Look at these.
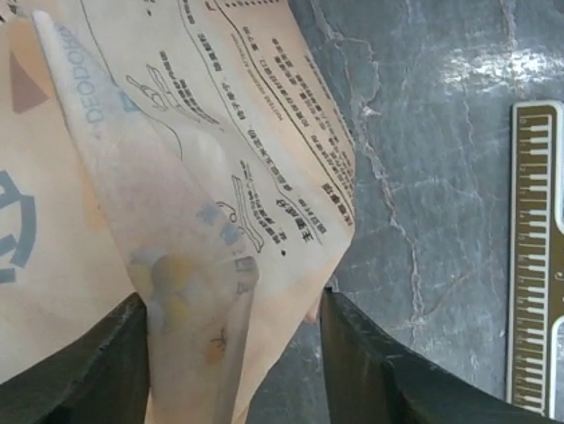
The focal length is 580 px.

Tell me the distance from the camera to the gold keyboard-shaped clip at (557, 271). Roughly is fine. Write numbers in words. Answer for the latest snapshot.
two hundred fifty-seven millimetres

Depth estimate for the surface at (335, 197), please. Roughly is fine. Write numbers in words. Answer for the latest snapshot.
two hundred eleven millimetres

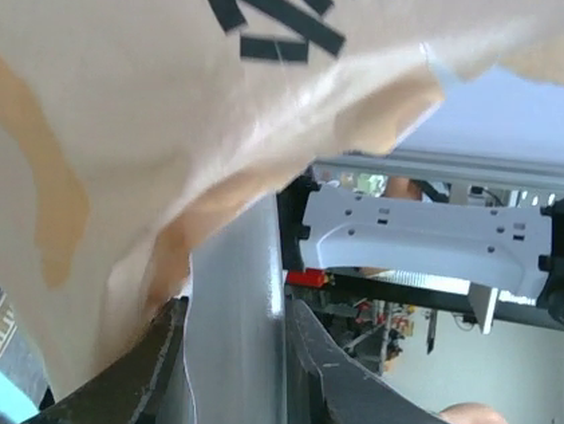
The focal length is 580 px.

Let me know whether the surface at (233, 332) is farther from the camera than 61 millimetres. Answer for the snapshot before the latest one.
yes

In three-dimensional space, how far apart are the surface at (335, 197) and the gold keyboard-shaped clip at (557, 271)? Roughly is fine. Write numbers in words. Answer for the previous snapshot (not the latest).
one hundred fourteen millimetres

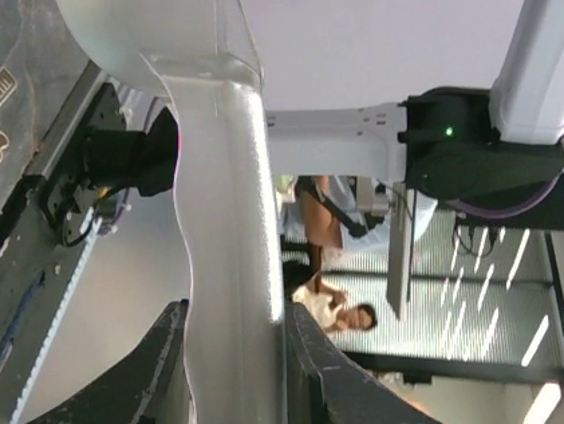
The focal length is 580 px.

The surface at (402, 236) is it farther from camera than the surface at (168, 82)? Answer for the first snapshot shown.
yes

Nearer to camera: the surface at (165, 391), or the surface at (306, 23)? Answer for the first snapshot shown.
the surface at (165, 391)

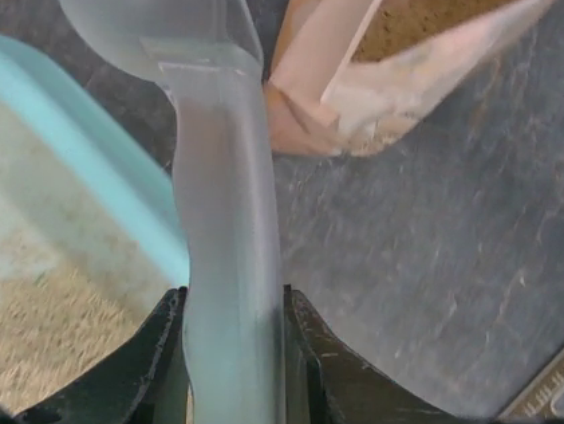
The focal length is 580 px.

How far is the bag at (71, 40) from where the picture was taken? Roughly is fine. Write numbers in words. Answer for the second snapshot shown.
one hundred one millimetres

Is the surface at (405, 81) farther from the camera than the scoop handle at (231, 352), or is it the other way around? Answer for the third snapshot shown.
the surface at (405, 81)

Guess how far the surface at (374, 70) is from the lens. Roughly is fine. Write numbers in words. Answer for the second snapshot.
one hundred three millimetres

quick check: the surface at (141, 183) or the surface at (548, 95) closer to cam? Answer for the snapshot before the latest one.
the surface at (548, 95)

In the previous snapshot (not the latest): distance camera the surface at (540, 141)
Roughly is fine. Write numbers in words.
five hundred four millimetres

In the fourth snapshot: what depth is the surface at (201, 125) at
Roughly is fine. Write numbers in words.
one hundred forty-two millimetres

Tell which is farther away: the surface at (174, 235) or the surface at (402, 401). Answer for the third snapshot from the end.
the surface at (174, 235)

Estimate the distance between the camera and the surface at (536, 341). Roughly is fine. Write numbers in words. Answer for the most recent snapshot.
four hundred eighty millimetres

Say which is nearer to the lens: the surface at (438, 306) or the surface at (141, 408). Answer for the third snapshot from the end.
the surface at (141, 408)

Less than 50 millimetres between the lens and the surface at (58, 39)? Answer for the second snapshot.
no

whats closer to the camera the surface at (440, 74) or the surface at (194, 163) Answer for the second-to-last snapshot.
the surface at (194, 163)

